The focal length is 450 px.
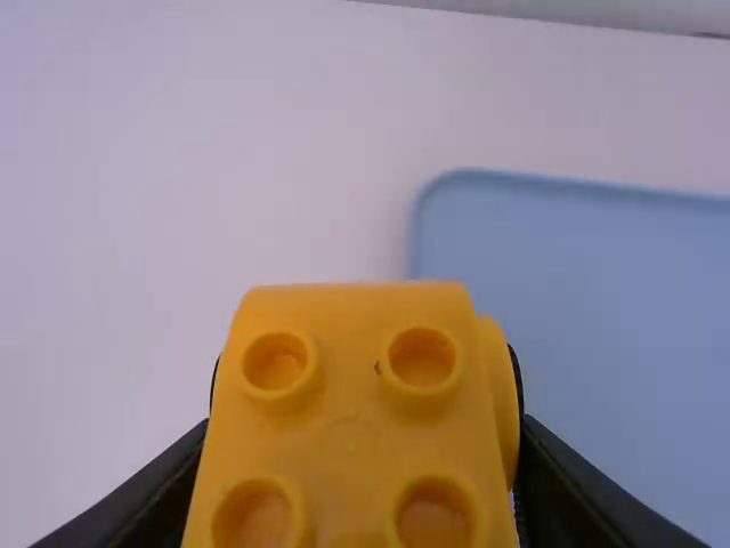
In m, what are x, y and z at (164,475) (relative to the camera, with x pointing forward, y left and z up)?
(0.069, 0.031, -0.031)

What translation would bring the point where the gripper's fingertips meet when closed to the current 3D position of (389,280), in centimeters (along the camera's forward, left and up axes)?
(13.1, -1.1, 3.4)

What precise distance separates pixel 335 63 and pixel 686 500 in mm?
294

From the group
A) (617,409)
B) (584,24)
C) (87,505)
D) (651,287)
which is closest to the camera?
(87,505)

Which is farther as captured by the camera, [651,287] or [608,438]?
[651,287]

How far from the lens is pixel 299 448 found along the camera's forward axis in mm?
65

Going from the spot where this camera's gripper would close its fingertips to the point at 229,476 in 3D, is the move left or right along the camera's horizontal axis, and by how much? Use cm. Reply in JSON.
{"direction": "left", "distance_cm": 2.0}

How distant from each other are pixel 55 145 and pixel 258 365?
252 millimetres

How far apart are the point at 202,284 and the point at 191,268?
0.01 metres

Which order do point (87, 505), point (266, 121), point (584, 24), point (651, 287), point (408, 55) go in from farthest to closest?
point (584, 24) → point (408, 55) → point (266, 121) → point (651, 287) → point (87, 505)

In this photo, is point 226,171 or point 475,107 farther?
point 475,107

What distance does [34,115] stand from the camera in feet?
0.83

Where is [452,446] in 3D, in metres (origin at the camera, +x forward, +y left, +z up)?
(0.065, -0.012, -0.024)

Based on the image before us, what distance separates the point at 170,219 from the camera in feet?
0.77

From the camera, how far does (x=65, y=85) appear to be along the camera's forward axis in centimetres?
26.4

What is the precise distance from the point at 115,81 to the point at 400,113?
0.17 m

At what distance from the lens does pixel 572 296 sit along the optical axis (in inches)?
8.84

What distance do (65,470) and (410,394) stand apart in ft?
0.63

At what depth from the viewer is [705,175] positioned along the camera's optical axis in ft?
0.85

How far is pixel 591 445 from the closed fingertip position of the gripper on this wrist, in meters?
0.15

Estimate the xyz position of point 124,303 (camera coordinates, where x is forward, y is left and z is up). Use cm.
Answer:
(21.5, 11.7, -1.2)

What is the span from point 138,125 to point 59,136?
4.3 cm

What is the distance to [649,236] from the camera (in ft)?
0.78

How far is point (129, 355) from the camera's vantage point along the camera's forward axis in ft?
0.68

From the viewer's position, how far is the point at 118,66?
0.27 meters

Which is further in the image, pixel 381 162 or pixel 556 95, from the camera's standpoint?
pixel 556 95

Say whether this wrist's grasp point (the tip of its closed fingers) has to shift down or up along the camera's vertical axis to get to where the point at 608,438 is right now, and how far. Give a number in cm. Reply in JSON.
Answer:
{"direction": "down", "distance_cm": 3.7}
